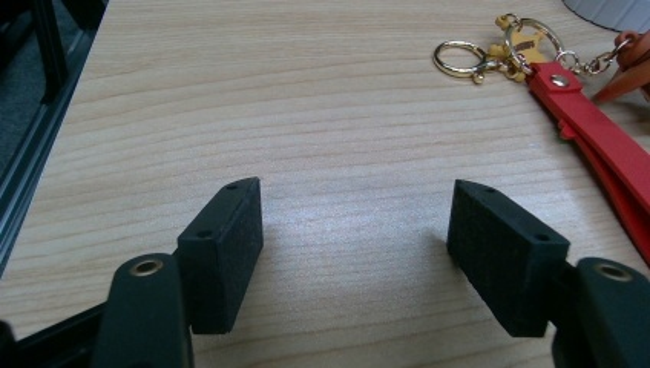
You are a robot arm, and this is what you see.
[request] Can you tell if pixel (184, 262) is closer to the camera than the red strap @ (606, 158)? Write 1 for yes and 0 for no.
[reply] 1
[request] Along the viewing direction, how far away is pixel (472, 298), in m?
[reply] Somewhere near 0.098 m.
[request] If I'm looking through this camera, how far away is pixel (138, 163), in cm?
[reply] Roughly 12.1 cm from the viewpoint.
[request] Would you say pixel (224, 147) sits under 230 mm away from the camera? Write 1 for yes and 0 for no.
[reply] 1
